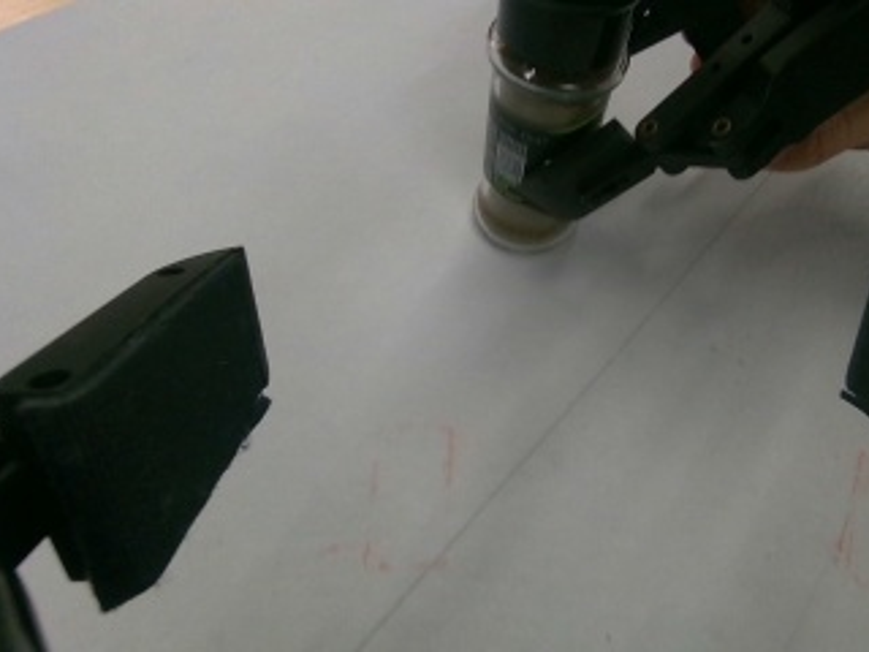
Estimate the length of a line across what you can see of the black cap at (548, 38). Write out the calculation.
True size ≈ 3.3 cm
Opposite edges: (503, 38), (625, 38)
Apparent size = 625 - 503 = 122 px
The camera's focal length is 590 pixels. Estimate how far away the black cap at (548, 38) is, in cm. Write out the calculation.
Distance from the camera = focal length * true size / apparent size = 590 * 3.3 / 122 = 16.0 cm
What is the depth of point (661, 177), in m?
0.256
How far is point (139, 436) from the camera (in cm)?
6.3
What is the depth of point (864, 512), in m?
0.190
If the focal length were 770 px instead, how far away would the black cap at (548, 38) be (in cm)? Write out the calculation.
Distance from the camera = focal length * true size / apparent size = 770 * 3.3 / 122 = 20.8 cm
